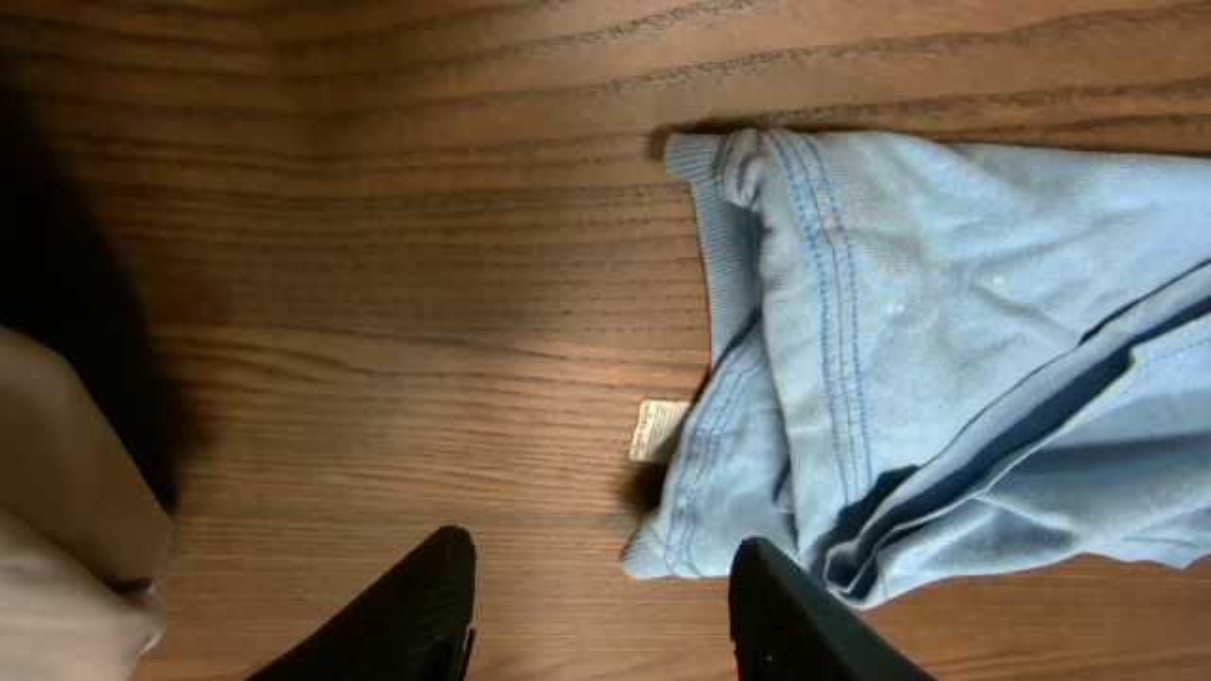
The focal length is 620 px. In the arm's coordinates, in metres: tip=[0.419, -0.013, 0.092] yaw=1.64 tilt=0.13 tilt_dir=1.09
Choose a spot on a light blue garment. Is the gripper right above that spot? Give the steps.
Light blue garment: pixel (948, 424)
Spot straight below the gripper: (568, 289)
Offset right in the picture ≈ 0.132 m
Offset up in the picture ≈ -0.054 m
Picture right, in the arm's axes = (cos(yaw), sin(yaw)) = (cos(1.64), sin(1.64)) = (-0.069, 0.998)
Picture up, in the arm's axes = (-sin(yaw), cos(yaw)) = (-0.998, -0.069)
Move = offset right × picture right + offset up × picture up = 0.132 × (-0.069, 0.998) + (-0.054) × (-0.998, -0.069) = (0.045, 0.135) m
Goal = tip + move = (0.419, -0.013) + (0.045, 0.135) = (0.464, 0.122) m
Length of the move = √(0.045² + 0.135²) = 0.142 m
Lined up (within 0.02 m)? 0.142 ≥ 0.02, so no
